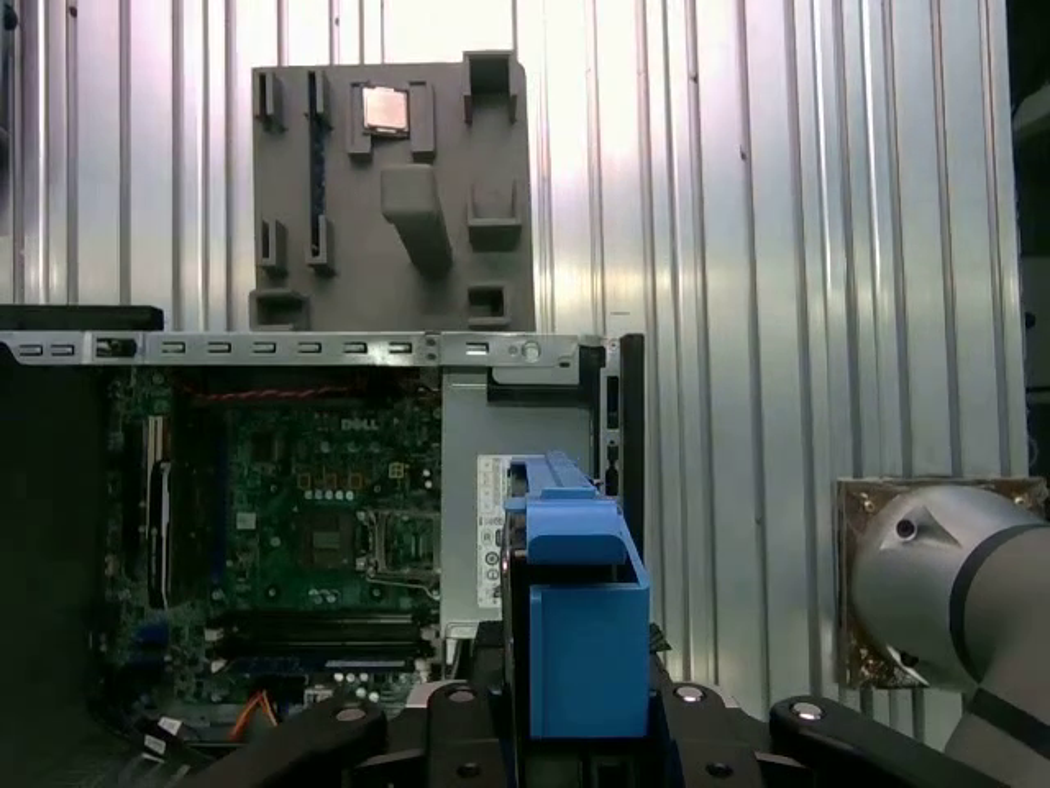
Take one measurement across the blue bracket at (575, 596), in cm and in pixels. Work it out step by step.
Actual span ≈ 2.1 cm
Endpoints: (528, 601), (649, 589)
Apparent span = √((649 − 528)² + (601 − 589)²) = 122 px
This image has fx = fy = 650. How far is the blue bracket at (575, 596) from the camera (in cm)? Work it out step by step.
Distance = focal length × actual span / apparent span = 650 × 2.1 / 122 = 11.2 cm
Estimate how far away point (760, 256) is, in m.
0.509
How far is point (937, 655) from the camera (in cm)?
42.4
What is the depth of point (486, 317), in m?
0.453
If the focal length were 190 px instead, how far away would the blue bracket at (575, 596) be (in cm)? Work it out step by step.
Distance = focal length × actual span / apparent span = 190 × 2.1 / 122 = 3.3 cm
